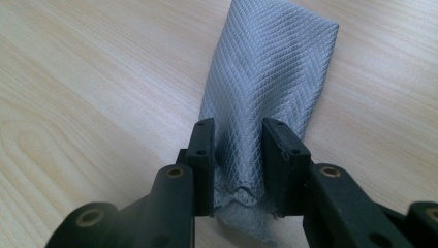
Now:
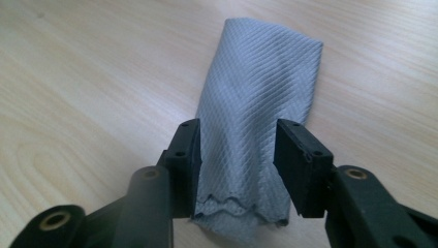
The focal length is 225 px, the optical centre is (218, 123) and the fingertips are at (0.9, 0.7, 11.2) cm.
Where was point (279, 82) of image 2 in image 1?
[290, 63]
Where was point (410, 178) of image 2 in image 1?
[425, 167]
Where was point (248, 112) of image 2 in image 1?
[258, 92]
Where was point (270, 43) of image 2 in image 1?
[281, 22]
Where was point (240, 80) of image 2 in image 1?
[249, 57]
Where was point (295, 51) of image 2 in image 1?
[308, 32]
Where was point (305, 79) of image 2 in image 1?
[316, 62]
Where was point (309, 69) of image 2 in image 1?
[322, 52]
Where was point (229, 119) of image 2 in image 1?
[238, 100]
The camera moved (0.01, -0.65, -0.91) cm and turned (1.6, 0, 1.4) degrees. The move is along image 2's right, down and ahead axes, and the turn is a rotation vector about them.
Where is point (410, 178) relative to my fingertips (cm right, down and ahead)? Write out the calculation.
Same point in image 1: (425, 167)
Lens distortion: small
Without the rotation = (425, 167) rotated by (-1.6, 0, -1.4) degrees = (427, 168)
Shift in x = 427 - 410 = 17 px
Pixels from centre = 427 - 218 = 209 px
Depth = (focal length * move right - pixels from centre * move ahead) / shift = (225 * 0.01 - 209 * (-0.91)) / 17 = (2.25 - (-190.19)) / 17 = 192.44 / 17 = 11.3 cm
Right of the camera = (x - centre x) * depth / focal length = (410 - 218) * 11.3 / 225 = 9.6 cm
Down from the camera = (y - centre y) * depth / focal length = (178 - 123) * 11.3 / 225 = 2.8 cm
From the fingertips = (right, down, depth) - fingertips = (9.6, 2.8, 11.3) - (0.9, 0.7, 11.2) = (8.7, 2.1, 0.1) cm
Would closing now pinch that exact spot? no
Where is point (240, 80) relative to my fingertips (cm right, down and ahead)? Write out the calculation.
Same point in image 1: (249, 57)
Lens distortion: small
Without the rotation = (249, 57) rotated by (-1.6, 0, -1.4) degrees = (247, 63)
Shift in y = 63 - 80 = -17 px
Pixels from centre = 63 - 123 = -60 px
Depth = (focal length * move down - pixels from centre * move ahead) / shift = (225 * (-0.65) - (-60) * (-0.91)) / (-17) = (-146.25 - 54.6) / (-17) = -200.85 / (-17) = 11.8 cm
Right of the camera = (x - centre x) * depth / focal length = (240 - 218) * 11.8 / 225 = 1.2 cm
Down from the camera = (y - centre y) * depth / focal length = (80 - 123) * 11.8 / 225 = -2.3 cm
From the fingertips = (right, down, depth) - fingertips = (1.2, -2.3, 11.8) - (0.9, 0.7, 11.2) = (0.3, -3.0, 0.6) cm
Would closing now pinch that exact spot? no
